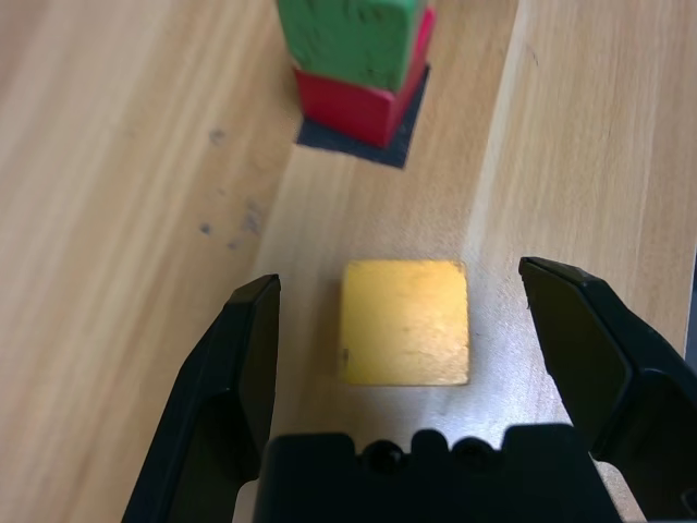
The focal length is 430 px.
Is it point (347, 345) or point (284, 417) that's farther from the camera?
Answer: Point (284, 417).
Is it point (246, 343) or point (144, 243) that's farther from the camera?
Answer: Point (144, 243).
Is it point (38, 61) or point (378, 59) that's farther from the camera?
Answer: Point (38, 61).
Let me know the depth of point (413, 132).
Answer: 19.0 centimeters.
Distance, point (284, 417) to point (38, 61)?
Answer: 19.6 centimeters.
